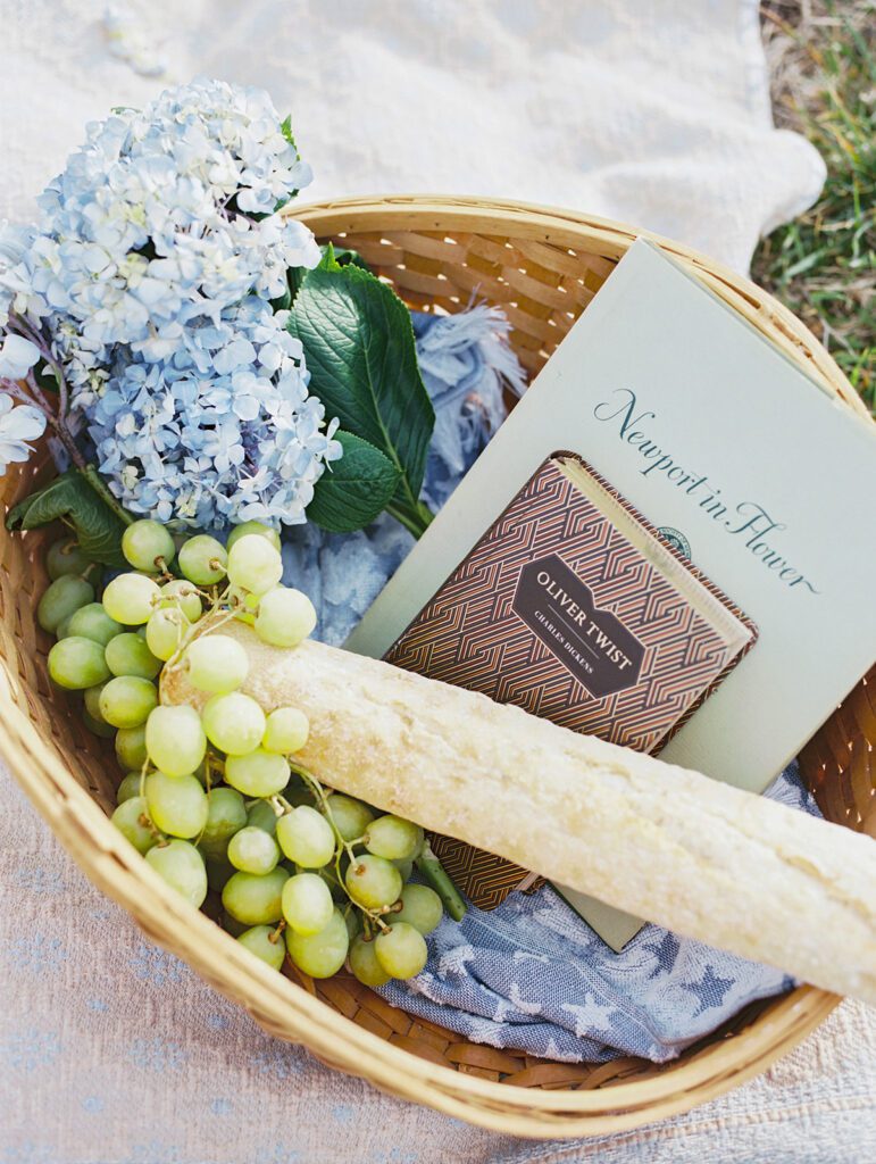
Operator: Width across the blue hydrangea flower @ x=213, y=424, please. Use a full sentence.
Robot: For the blue hydrangea flower @ x=213, y=424, the width is 0.084 metres.
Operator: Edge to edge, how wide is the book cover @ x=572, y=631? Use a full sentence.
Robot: In reality, the book cover @ x=572, y=631 is 0.103 metres wide.
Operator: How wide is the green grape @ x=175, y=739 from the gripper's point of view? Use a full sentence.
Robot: Width-wise, the green grape @ x=175, y=739 comes in at 0.019 metres.
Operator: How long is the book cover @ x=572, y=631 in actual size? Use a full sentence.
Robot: A ruler laid along the book cover @ x=572, y=631 would read about 0.148 metres.
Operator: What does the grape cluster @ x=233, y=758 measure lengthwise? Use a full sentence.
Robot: Measured end to end, the grape cluster @ x=233, y=758 is approximately 0.192 metres.
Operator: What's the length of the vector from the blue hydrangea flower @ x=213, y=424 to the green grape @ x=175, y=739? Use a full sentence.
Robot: Between the blue hydrangea flower @ x=213, y=424 and the green grape @ x=175, y=739, the distance is 0.117 metres.
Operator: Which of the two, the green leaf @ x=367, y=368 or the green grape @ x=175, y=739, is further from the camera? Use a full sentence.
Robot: When the green leaf @ x=367, y=368 and the green grape @ x=175, y=739 are compared by camera distance, the farther is the green leaf.
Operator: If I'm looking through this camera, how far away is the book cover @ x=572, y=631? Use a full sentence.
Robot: As far as I can tell, the book cover @ x=572, y=631 is 0.611 metres from the camera.
